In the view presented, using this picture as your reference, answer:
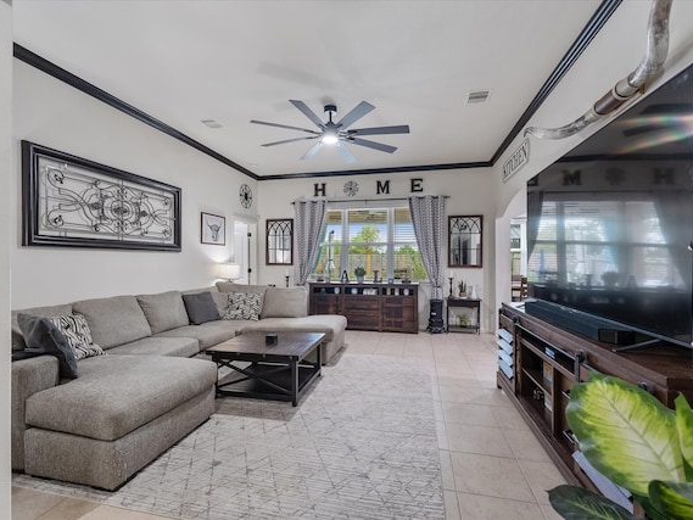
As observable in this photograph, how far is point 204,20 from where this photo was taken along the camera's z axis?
230 centimetres

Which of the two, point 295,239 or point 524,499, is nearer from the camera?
point 524,499

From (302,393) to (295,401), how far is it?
0.86 feet

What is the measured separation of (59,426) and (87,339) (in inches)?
41.0

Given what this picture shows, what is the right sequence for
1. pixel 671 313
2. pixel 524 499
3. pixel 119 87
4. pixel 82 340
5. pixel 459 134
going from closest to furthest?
pixel 671 313, pixel 524 499, pixel 82 340, pixel 119 87, pixel 459 134

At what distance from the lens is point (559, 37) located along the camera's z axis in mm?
2471

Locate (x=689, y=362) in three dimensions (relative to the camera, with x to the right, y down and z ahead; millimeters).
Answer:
(1334, 398, 1295)

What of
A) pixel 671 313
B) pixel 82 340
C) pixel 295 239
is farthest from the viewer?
pixel 295 239

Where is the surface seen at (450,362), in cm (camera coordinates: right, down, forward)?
(126, 124, 403)

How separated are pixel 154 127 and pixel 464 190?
477 cm

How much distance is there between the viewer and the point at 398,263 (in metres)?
6.18

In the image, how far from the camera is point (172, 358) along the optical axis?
2.47 meters

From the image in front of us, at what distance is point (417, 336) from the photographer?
542cm

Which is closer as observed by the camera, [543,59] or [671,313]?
[671,313]

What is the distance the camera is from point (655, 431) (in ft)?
2.09

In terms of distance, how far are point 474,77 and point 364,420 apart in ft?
10.2

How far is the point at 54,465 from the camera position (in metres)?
1.79

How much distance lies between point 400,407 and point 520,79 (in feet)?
10.3

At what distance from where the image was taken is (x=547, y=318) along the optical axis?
87.0 inches

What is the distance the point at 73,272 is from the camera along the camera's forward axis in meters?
3.03

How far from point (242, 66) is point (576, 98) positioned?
107 inches

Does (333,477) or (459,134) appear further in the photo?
(459,134)

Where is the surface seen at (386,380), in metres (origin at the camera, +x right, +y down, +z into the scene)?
(0.41, 1.23, 3.38)
